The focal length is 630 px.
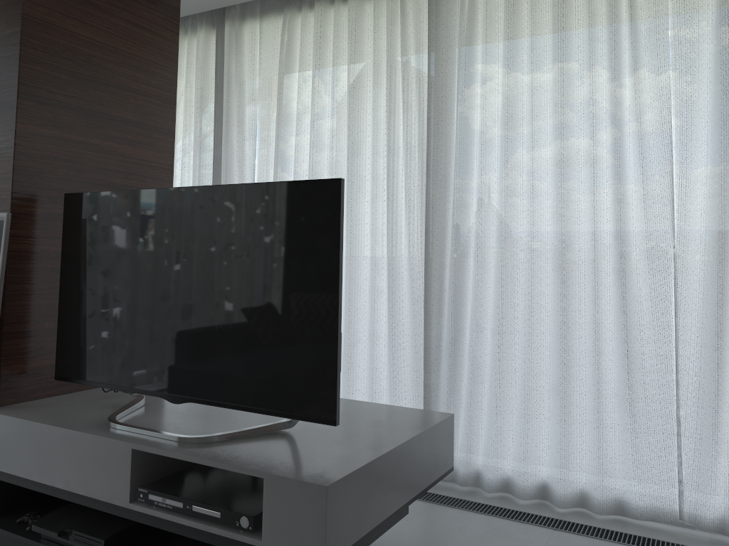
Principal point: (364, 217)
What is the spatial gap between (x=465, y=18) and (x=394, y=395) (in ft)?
6.19

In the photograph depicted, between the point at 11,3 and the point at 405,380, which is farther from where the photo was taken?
the point at 405,380

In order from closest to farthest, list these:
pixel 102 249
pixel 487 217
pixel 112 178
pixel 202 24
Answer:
pixel 102 249 → pixel 112 178 → pixel 487 217 → pixel 202 24

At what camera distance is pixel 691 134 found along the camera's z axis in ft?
8.44

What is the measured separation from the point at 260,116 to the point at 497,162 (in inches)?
57.7

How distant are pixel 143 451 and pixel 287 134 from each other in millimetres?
2116

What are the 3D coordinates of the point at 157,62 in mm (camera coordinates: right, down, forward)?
(-969, -723, 2946)

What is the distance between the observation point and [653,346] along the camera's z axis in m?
2.59

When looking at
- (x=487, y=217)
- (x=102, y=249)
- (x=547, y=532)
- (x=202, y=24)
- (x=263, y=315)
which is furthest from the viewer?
(x=202, y=24)

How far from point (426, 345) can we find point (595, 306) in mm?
820

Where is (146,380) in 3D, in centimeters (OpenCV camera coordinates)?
(-74, 55, 212)

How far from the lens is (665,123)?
2620 mm

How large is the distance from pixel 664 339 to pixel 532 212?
754 mm

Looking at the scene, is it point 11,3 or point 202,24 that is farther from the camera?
point 202,24

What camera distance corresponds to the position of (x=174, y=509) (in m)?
1.76

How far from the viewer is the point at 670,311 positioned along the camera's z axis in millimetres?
2565

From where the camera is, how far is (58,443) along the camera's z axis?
6.58 feet

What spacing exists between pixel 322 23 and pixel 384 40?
39cm

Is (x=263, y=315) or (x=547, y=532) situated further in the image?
(x=547, y=532)

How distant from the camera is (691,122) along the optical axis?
258 cm

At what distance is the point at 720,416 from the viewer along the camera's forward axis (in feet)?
8.00

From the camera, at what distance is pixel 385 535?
95.2 inches

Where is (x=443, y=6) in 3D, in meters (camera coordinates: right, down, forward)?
(0.39, -1.06, 3.15)
